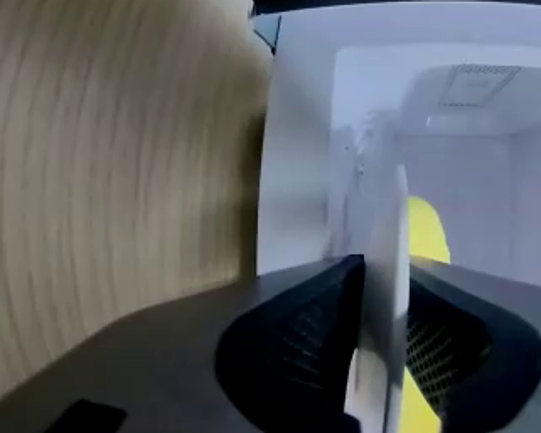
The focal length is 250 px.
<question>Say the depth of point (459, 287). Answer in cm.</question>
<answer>about 6.6 cm</answer>
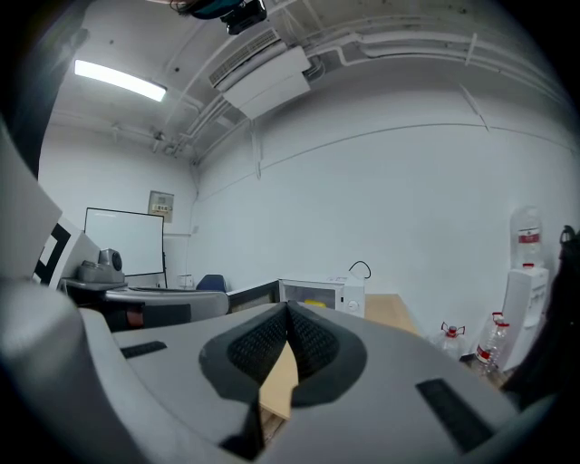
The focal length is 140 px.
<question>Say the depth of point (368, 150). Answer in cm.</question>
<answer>about 95.4 cm</answer>
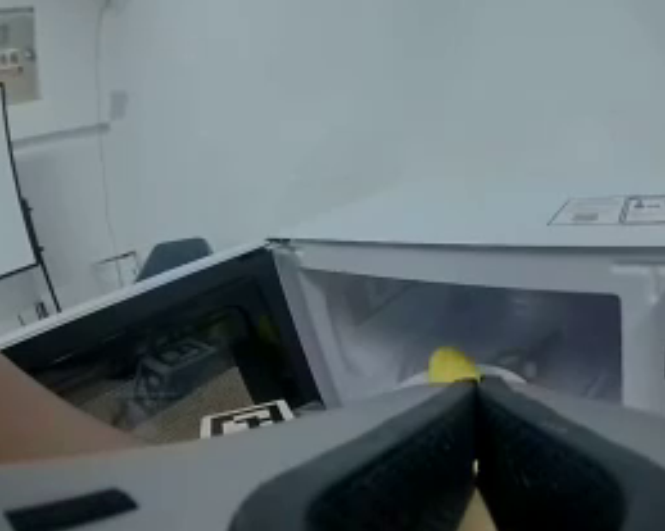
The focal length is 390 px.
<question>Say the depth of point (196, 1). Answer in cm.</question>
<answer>about 128.9 cm</answer>
